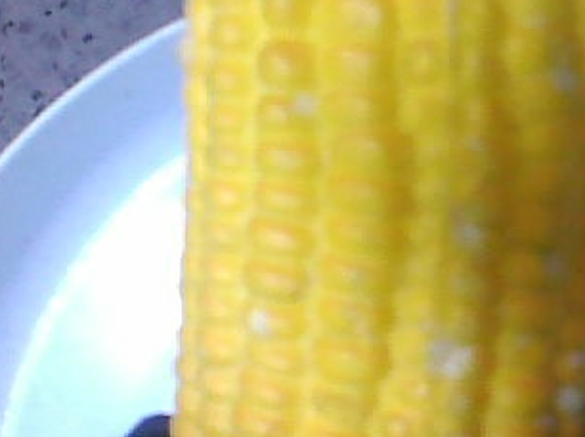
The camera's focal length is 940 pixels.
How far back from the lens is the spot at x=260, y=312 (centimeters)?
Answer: 9.5 cm
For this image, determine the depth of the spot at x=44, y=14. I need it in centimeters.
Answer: 17.6 cm
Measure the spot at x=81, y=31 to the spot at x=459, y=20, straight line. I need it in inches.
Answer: 4.0 in
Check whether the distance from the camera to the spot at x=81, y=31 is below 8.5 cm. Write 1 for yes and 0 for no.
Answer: 0
